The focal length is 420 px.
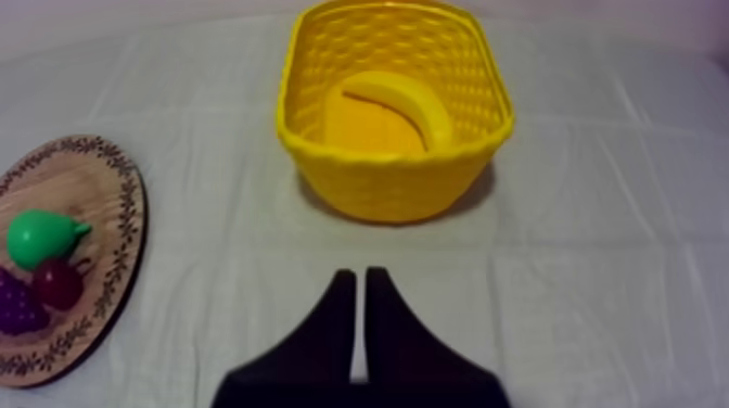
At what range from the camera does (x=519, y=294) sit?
1.088 ft

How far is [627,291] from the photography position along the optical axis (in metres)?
0.33

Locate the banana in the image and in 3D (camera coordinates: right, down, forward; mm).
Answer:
(407, 102), at (33, -110, 441)

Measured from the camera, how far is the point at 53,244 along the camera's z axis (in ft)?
1.03

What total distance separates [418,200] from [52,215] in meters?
0.35

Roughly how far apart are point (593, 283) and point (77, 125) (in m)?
0.61

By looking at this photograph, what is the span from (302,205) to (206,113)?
175 millimetres

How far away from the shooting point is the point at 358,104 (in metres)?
0.44

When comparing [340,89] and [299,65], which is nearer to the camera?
[299,65]

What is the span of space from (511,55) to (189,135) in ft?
1.32

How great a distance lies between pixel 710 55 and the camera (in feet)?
1.82

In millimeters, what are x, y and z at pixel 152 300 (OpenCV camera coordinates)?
(-194, 82, 323)

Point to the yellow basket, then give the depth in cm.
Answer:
(391, 179), 29.2 cm

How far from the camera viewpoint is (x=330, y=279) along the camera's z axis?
335 millimetres

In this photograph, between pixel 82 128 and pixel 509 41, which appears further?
pixel 509 41

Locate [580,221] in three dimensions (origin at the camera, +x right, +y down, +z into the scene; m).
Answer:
(0.195, 0.016, 0.371)

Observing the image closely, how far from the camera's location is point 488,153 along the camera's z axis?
29.4cm

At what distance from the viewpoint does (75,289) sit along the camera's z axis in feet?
1.02

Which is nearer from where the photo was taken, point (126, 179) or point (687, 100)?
point (126, 179)
